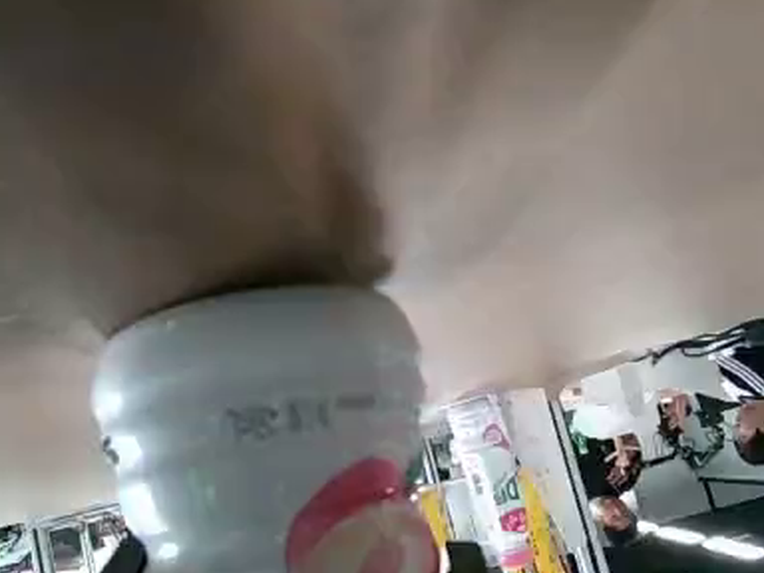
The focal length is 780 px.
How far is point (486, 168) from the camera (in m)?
0.10
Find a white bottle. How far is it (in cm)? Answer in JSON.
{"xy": [255, 412], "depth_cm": 11.5}
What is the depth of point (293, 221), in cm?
10.3
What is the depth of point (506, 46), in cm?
7.0
